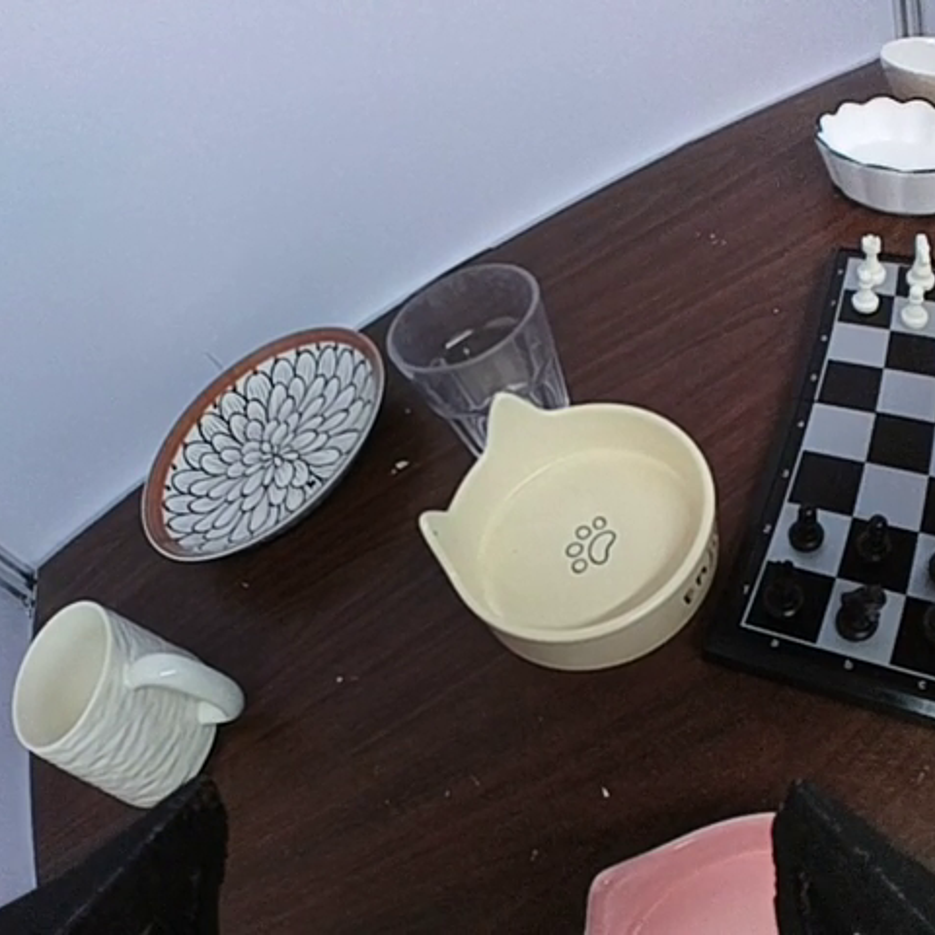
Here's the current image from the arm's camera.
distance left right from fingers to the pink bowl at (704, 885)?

right 7.5 cm

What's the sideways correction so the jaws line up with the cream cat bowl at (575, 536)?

right 3.5 cm

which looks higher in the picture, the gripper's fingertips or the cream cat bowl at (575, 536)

the cream cat bowl at (575, 536)

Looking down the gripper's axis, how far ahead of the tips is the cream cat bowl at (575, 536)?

21.8 cm

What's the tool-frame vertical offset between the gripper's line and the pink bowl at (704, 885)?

down 13.0 cm

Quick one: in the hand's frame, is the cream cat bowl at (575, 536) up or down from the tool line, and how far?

down 6.7 cm

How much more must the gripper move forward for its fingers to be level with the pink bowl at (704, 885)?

6.2 cm

